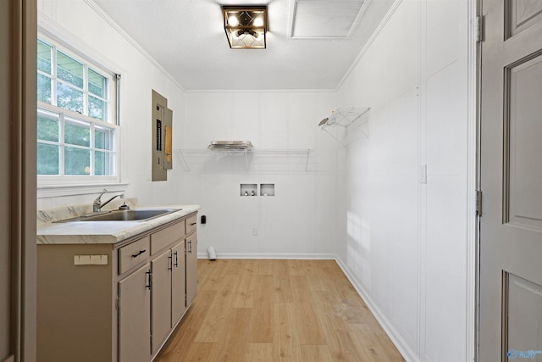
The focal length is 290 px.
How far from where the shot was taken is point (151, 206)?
2.65 meters

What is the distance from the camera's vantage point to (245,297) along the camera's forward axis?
9.52ft

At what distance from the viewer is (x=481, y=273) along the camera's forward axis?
127cm

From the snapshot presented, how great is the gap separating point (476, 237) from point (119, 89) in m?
2.82

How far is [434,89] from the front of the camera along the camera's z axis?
1.64 m

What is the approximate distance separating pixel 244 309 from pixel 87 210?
1558 millimetres

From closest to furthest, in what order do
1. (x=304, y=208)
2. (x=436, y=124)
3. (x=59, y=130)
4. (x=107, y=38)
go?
1. (x=436, y=124)
2. (x=59, y=130)
3. (x=107, y=38)
4. (x=304, y=208)

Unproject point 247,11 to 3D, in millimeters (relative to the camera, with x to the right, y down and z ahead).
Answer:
(-179, -1299, 2203)

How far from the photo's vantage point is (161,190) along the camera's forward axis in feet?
11.4

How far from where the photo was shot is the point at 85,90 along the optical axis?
2.18m

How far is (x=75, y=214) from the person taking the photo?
1.98 m

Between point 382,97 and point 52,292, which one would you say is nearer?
point 52,292

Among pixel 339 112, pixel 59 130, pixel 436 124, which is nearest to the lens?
pixel 436 124

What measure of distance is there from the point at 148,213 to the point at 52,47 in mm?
1317

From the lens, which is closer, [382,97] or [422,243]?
[422,243]

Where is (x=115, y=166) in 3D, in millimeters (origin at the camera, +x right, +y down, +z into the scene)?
(-1375, -127, 2541)

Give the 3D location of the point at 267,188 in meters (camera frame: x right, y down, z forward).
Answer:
(-0.06, 0.11, 4.30)

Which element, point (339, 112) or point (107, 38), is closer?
point (107, 38)

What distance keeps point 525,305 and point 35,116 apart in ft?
5.17

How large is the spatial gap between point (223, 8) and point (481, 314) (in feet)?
8.18

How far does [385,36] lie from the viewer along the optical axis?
7.73 feet

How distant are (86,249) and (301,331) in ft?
5.52

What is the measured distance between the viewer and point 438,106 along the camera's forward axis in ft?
5.26
